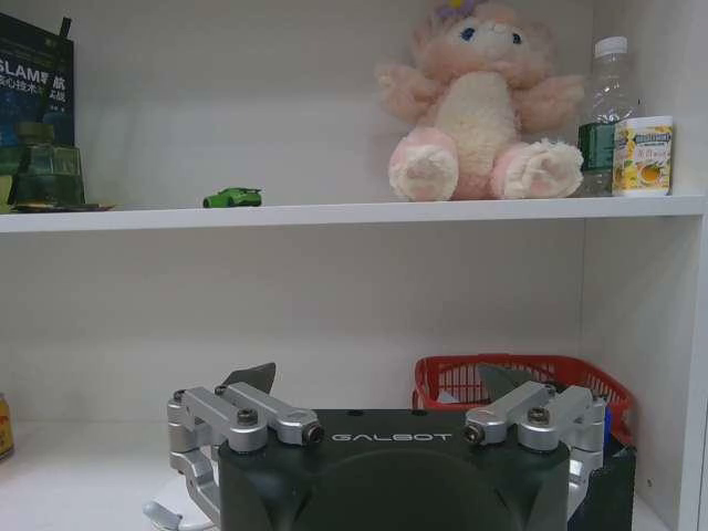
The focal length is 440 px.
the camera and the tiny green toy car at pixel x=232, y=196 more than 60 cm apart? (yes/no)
no
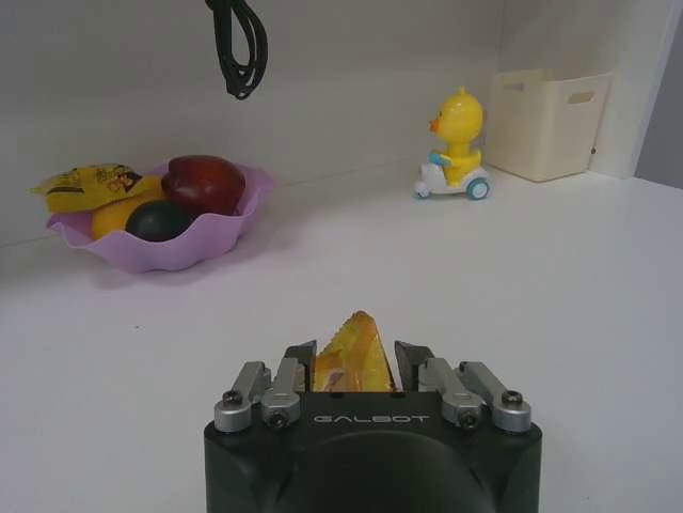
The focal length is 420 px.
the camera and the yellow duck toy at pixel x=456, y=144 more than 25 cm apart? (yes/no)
yes
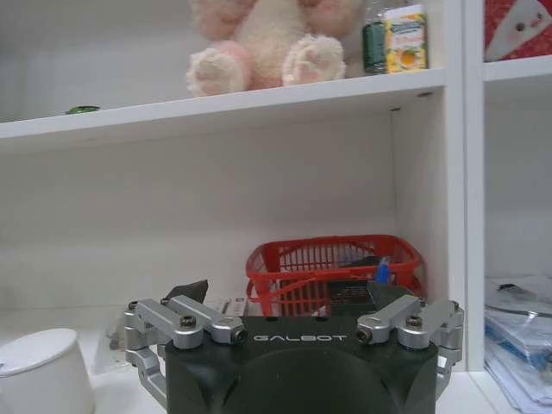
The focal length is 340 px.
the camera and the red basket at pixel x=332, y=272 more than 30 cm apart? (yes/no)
yes
